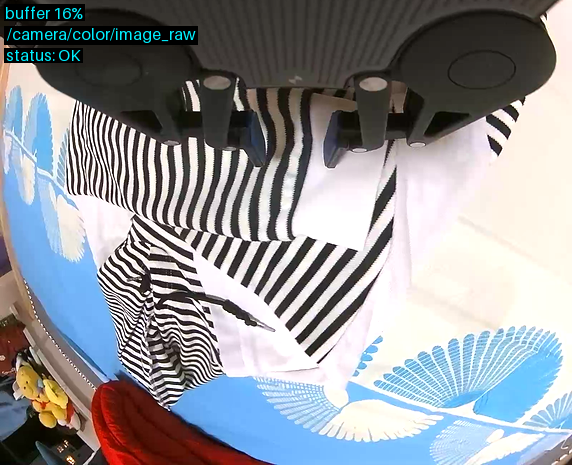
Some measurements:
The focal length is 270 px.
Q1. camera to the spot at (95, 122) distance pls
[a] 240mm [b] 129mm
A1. [a]

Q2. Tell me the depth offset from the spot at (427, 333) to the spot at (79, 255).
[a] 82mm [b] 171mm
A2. [b]

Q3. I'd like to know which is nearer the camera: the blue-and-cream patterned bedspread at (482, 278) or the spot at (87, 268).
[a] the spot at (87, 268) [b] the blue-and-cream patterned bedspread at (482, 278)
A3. [b]

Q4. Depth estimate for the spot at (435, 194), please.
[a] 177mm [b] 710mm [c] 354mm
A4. [a]

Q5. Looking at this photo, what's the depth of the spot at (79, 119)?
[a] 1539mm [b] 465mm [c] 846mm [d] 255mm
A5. [d]

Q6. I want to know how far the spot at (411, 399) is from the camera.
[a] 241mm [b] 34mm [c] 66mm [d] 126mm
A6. [a]

